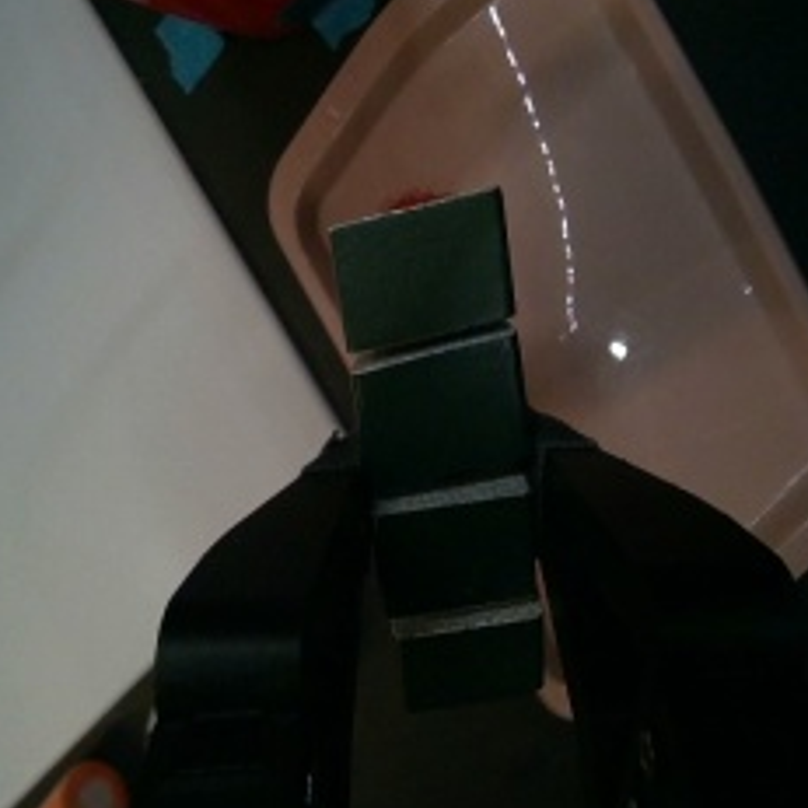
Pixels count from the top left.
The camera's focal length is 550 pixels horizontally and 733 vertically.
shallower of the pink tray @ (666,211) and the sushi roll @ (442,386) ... the sushi roll
